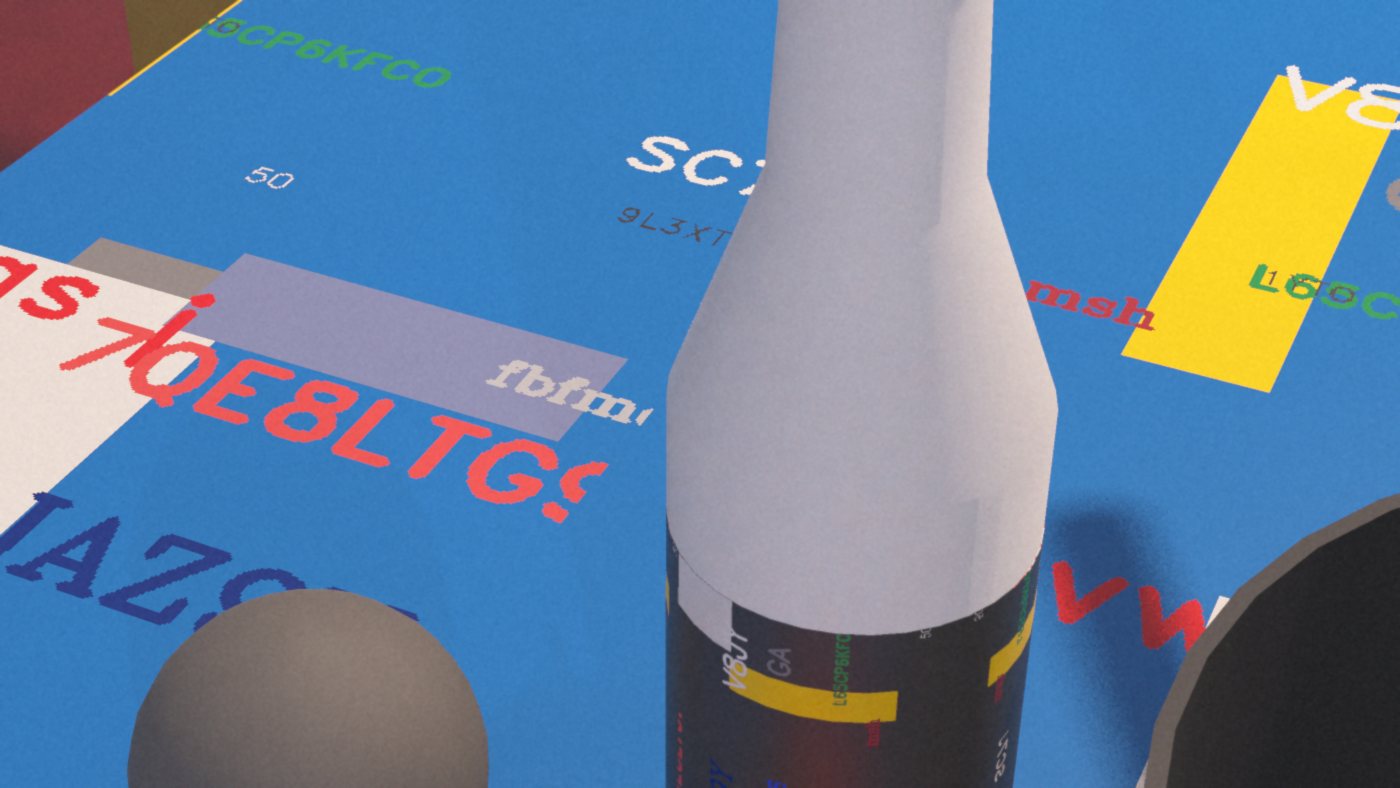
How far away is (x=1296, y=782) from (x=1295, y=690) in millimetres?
24

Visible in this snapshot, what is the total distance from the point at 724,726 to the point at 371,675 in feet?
0.254

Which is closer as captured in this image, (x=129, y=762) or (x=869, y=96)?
(x=869, y=96)

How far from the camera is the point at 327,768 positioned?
0.415 metres

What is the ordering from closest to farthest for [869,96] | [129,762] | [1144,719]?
[869,96]
[129,762]
[1144,719]

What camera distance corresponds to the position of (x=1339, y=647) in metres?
0.393

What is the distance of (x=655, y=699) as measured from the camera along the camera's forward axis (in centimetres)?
51.1

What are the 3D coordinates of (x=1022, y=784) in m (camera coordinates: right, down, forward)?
(0.066, 0.080, 0.491)

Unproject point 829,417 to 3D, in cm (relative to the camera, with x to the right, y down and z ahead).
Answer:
(1.8, 0.3, 33.9)

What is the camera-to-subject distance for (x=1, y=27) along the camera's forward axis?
265.5 centimetres

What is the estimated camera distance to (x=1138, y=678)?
0.518 m

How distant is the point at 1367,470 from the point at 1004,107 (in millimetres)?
192

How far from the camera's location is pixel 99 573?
1.780ft

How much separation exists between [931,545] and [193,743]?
0.482 ft

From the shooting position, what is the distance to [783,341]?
0.339m

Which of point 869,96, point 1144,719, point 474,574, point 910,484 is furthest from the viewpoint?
point 474,574

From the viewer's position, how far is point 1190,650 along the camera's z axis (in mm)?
354

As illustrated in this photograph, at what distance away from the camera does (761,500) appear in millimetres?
347

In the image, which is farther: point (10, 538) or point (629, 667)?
point (10, 538)

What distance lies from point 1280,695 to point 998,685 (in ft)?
0.160

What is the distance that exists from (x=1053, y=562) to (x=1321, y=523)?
67 mm

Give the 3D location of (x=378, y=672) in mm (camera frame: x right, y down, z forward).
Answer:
(-57, 50, 425)
